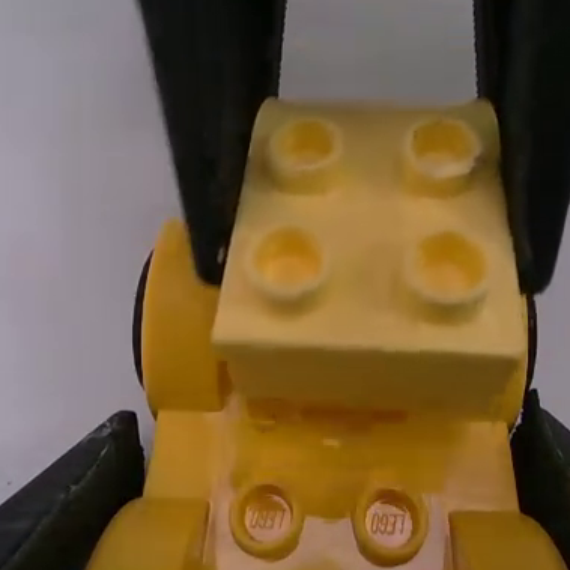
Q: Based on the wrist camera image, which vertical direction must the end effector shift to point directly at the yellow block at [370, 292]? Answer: Up.
